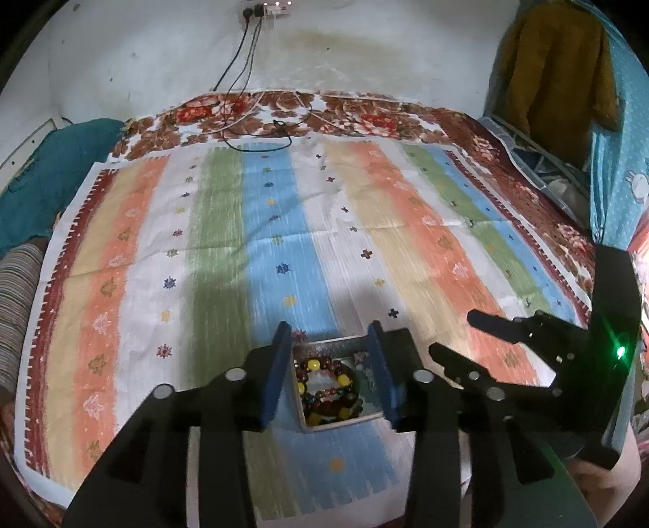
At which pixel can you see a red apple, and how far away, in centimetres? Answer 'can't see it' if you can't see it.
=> can't see it
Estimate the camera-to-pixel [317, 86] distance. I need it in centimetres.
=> 80.3
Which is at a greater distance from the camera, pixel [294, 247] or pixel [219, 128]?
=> pixel [219, 128]
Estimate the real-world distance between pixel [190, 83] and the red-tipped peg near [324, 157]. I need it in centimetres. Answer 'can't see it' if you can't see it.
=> can't see it
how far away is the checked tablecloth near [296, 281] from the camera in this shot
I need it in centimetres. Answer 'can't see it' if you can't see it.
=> can't see it
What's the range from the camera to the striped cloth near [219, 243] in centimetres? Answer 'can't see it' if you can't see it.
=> 39.8
